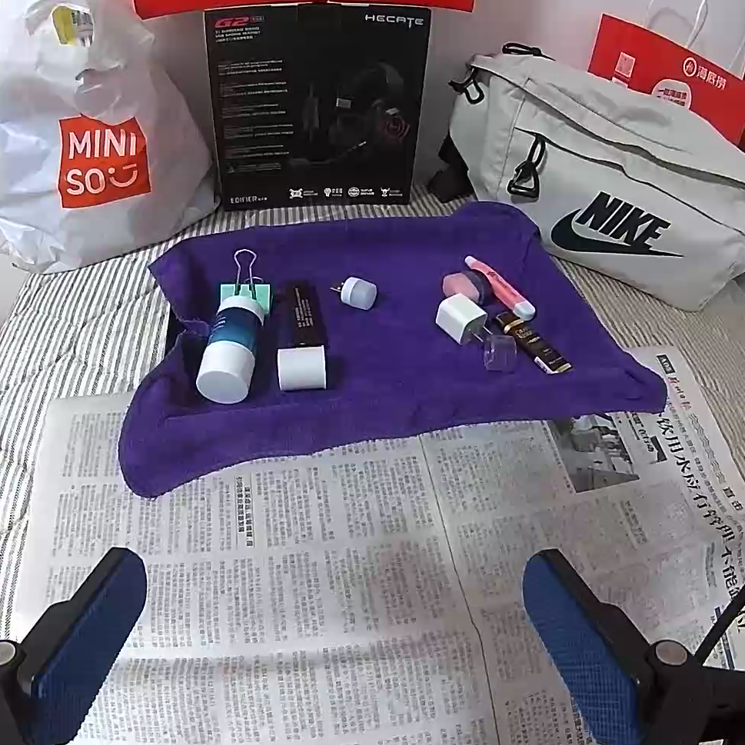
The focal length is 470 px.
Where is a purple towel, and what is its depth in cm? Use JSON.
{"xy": [169, 422], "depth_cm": 26.8}
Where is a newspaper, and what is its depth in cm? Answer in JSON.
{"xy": [335, 693], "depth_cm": 21.0}
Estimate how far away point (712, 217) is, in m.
0.327
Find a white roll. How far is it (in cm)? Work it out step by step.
Location: (301, 367)
Endpoints: (278, 370), (325, 367)
Apparent size = √((325 − 278)² + (370 − 367)²) = 47 px
Real size ≈ 3.1 cm
Distance from the camera = focal length × real size ÷ apparent size = 470 × 3.1 ÷ 47 = 31.0 cm
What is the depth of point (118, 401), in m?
0.321
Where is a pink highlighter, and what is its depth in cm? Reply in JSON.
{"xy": [506, 294], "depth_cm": 37.9}
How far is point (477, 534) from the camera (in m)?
0.268
